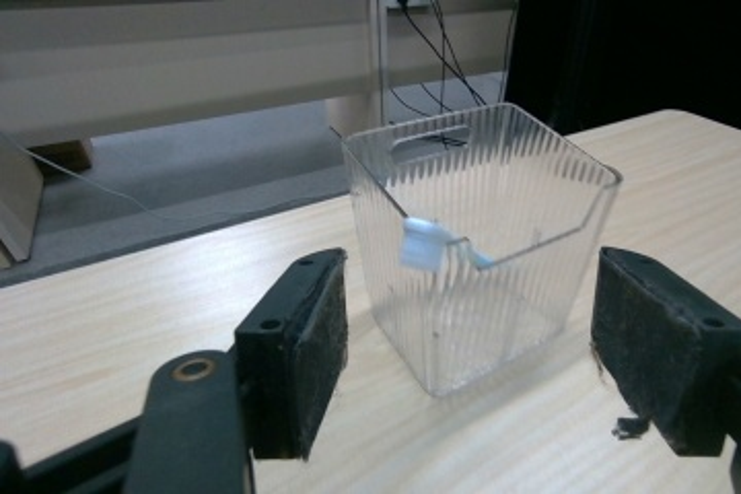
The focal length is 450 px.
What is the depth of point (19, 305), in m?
0.276
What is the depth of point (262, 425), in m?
0.072
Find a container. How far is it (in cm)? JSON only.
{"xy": [482, 198], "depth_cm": 28.9}
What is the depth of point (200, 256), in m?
0.321
